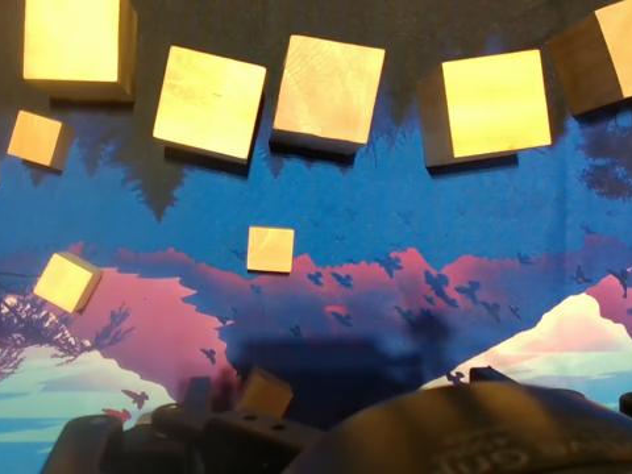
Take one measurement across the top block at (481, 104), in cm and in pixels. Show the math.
Real span: about 6.1 cm
Edge pixels: (475, 57), (489, 157)
Apparent span = sqrt((489 - 475)^2 + (157 - 57)^2) = 101 px
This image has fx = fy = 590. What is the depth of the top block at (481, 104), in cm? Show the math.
Distance from the camera = focal length * real span / apparent span = 590 * 6.1 / 101 = 35.6 cm
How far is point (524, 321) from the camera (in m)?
0.42
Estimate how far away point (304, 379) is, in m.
0.42
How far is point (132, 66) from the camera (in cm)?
41.1
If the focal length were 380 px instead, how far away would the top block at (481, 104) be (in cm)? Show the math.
Distance from the camera = focal length * real span / apparent span = 380 * 6.1 / 101 = 23.0 cm
